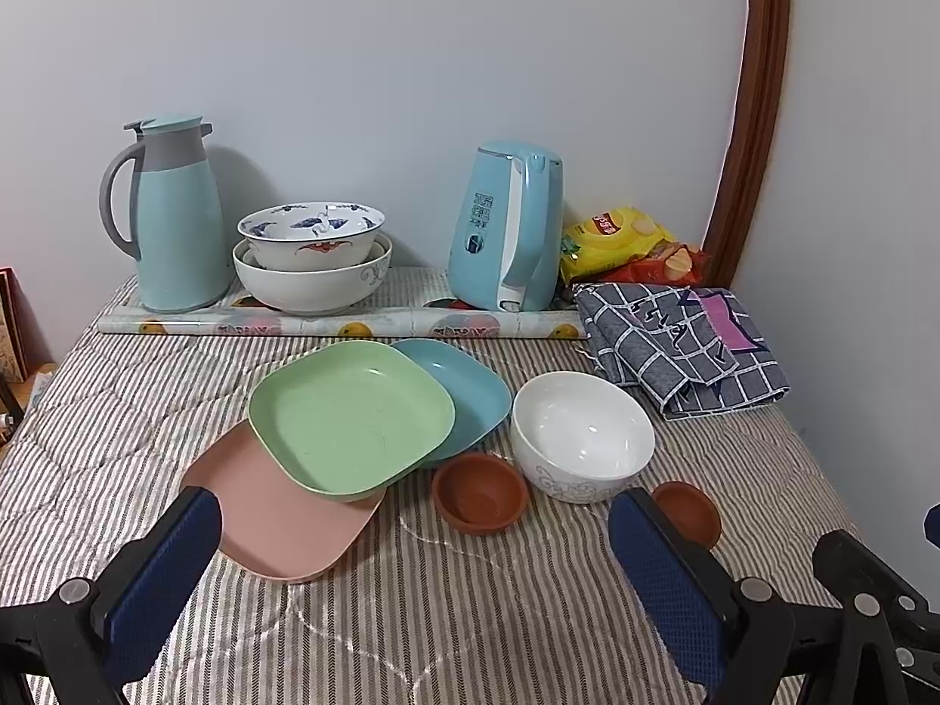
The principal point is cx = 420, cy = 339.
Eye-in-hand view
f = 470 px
in camera coordinates (x right, y down, z forward), what is the position of the teal jug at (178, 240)? use metres.
(-0.283, -0.141, 0.488)

